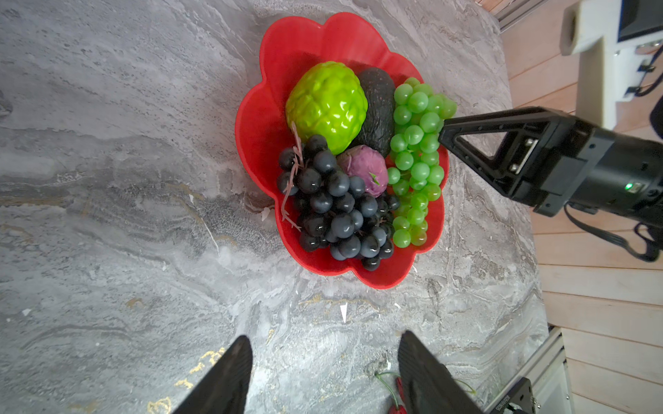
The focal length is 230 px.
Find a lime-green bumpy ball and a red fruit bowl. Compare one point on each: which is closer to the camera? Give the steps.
Lime-green bumpy ball: at (328, 104), depth ~ 18.7 cm
Red fruit bowl: at (300, 43), depth ~ 21.1 cm
Depths: 18.7 < 21.1
Closer to the camera: lime-green bumpy ball
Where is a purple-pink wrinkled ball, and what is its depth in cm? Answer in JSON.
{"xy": [360, 161], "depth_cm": 21.9}
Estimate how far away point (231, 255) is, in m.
0.203
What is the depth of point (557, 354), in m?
0.543
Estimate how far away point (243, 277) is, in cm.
20.7
